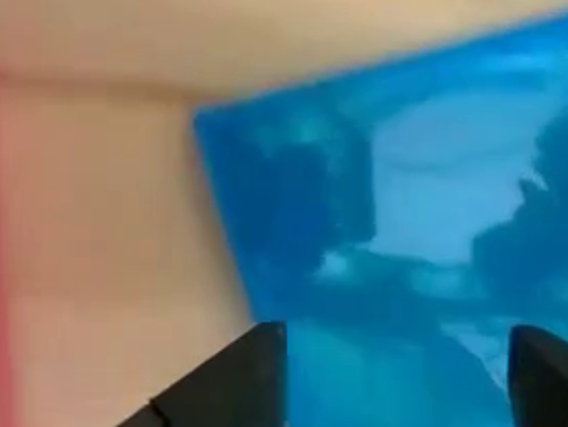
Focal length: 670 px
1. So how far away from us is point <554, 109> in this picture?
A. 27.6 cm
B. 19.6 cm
B.
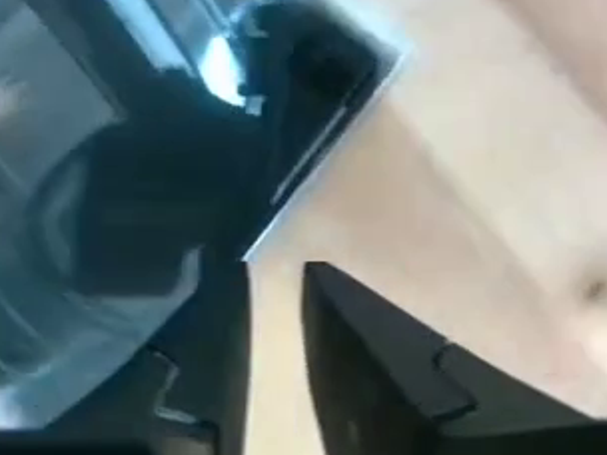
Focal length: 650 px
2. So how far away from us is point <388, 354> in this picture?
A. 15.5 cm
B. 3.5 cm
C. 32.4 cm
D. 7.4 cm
D.
